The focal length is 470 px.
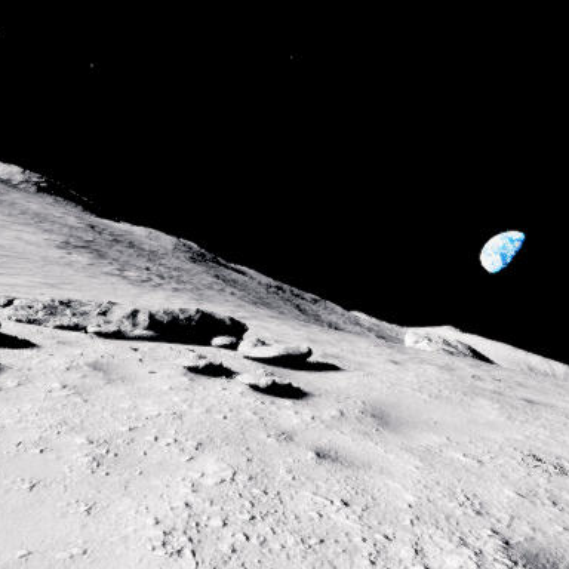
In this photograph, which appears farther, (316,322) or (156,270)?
(316,322)

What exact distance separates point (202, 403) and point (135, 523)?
1974 mm

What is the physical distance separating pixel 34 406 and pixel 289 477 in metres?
2.04

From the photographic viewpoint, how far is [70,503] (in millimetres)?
2074

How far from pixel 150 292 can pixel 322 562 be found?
18.8 m

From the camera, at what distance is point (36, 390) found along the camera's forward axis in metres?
3.71

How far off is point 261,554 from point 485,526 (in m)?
1.26

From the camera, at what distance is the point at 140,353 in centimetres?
586

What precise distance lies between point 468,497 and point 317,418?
56.8 inches

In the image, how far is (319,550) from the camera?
2004 mm

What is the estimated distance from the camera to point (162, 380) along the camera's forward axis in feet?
15.1

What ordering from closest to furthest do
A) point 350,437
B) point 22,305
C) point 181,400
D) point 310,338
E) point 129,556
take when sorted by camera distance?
point 129,556, point 350,437, point 181,400, point 22,305, point 310,338

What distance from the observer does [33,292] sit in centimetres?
1180

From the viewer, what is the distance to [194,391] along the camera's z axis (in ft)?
14.2

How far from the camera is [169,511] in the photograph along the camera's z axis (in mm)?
2130

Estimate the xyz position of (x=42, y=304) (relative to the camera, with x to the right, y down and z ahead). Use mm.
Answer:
(-3884, 331, 7133)

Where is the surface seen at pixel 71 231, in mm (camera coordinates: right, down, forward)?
(-26466, -6358, 56669)

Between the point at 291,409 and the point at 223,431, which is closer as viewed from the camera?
the point at 223,431

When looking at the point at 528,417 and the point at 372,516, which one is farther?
the point at 528,417

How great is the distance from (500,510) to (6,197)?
80192 millimetres

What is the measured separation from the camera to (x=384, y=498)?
103 inches

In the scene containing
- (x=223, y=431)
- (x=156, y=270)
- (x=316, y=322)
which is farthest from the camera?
(x=316, y=322)

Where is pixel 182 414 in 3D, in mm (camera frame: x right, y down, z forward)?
(-808, 1035, 3584)
